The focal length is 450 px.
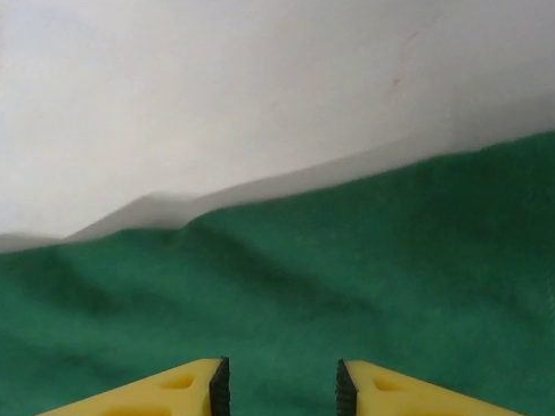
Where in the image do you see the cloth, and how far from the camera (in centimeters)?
(427,255), 12.3 centimeters

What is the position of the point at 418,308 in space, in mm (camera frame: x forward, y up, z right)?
(127, -29, 40)

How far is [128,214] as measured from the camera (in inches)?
6.85

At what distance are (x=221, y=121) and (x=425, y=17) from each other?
2.69 inches

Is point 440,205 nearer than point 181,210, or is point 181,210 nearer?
point 440,205

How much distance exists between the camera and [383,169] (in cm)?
12.9

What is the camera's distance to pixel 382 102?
126mm

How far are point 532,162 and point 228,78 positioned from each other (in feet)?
0.299

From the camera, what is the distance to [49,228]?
195 mm

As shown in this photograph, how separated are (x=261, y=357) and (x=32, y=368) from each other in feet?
0.418

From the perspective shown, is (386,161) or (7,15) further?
(7,15)

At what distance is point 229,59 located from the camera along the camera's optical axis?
143mm

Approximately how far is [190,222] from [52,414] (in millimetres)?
96

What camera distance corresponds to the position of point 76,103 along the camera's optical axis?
17.5cm

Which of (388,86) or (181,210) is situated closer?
(388,86)

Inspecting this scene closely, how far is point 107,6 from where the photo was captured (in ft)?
0.524

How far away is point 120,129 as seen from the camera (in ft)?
0.550

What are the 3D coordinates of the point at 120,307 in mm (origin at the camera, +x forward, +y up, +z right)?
(173, -39, -61)
